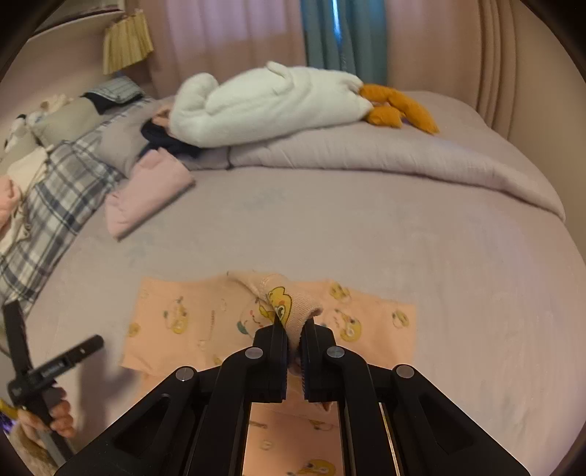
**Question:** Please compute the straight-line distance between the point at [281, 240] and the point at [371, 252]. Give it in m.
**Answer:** 0.145

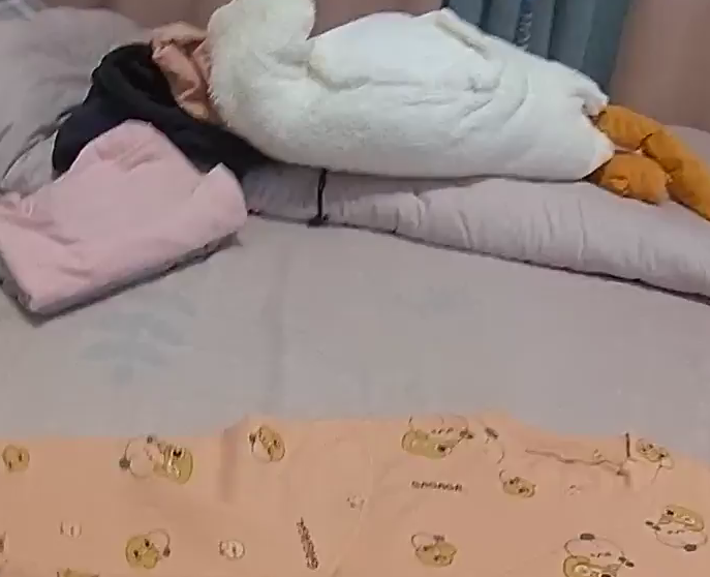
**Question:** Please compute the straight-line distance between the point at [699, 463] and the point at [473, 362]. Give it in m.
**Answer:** 0.204

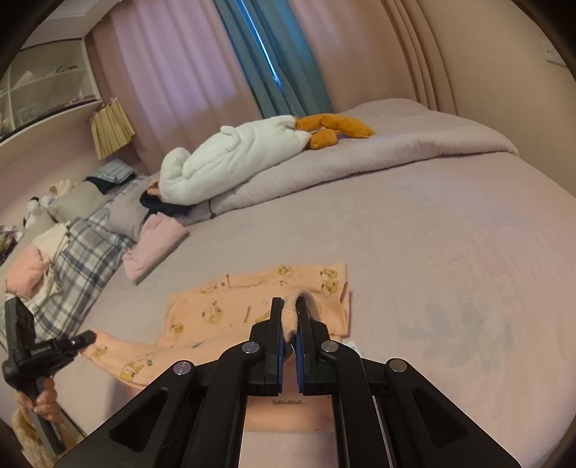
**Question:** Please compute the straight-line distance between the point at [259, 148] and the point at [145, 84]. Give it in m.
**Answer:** 1.322

